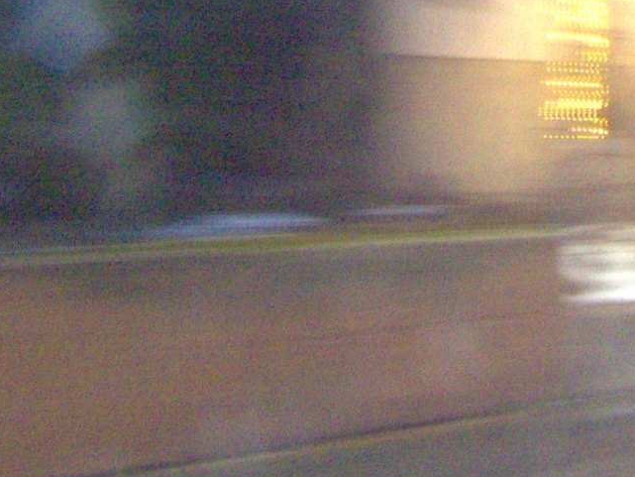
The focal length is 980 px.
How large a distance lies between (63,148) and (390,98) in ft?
7.47

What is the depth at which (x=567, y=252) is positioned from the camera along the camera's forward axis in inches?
192

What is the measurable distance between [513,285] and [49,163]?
2473mm

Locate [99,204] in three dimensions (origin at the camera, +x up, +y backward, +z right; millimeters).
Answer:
(177, -5315, -1042)

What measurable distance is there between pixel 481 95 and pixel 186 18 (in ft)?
8.22

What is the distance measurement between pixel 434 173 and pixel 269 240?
9.61 ft

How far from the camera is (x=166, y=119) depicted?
5.37m

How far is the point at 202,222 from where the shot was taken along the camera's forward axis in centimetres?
460

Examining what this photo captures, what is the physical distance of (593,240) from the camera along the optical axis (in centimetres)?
565

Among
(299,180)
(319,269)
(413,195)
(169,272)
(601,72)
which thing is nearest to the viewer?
(169,272)

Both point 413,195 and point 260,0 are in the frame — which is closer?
point 413,195

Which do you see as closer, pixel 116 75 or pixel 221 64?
pixel 116 75

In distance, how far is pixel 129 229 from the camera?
4.37 meters

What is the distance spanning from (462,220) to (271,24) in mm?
4077

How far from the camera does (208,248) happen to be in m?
4.27

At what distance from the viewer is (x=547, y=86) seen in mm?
7359

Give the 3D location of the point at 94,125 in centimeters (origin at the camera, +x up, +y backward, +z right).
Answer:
(54, -519, -105)

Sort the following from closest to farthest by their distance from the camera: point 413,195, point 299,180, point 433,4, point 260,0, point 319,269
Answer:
1. point 319,269
2. point 299,180
3. point 413,195
4. point 433,4
5. point 260,0

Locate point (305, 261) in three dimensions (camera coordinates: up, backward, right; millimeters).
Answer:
(-94, -4395, -36)

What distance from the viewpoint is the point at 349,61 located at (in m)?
5.62

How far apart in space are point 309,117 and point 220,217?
0.89m

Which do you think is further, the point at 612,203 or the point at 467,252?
the point at 612,203

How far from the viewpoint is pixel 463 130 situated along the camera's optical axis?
7.13 m
